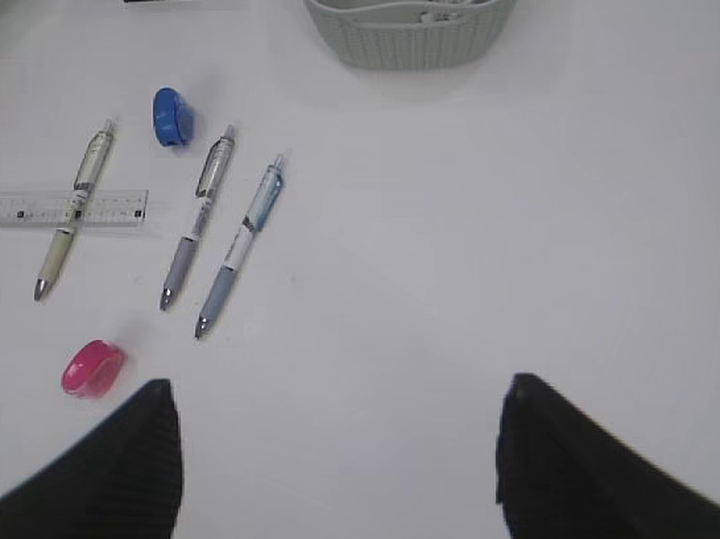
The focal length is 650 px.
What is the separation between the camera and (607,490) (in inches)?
3.19

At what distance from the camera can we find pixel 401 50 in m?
0.456

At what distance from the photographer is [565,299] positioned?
446 millimetres

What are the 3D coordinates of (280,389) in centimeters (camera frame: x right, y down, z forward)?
(-5.6, 8.4, 45.1)

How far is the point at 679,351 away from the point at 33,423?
446 mm

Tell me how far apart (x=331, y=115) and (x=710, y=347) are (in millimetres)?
307

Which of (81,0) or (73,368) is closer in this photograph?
(73,368)

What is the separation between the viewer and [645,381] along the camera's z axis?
429 mm

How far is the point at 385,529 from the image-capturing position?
424mm

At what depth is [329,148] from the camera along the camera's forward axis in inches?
19.25

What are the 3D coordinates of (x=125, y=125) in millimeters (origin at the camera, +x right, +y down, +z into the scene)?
(-186, -114, 511)

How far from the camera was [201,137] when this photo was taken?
50.2cm

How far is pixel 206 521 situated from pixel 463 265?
0.808 feet

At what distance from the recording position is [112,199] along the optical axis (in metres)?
0.494

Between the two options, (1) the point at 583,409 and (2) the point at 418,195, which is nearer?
(1) the point at 583,409

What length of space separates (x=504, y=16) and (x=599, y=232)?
160 millimetres

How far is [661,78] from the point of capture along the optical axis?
0.476 metres

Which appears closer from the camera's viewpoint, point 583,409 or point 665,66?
point 583,409

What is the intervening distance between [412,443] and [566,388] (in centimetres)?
10.8

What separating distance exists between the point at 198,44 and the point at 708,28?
0.388 meters

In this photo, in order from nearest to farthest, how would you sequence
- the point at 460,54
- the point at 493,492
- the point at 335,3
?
the point at 493,492, the point at 460,54, the point at 335,3

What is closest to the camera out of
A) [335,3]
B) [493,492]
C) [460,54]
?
[493,492]

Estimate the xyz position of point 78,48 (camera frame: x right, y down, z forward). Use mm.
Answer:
(-233, -184, 532)
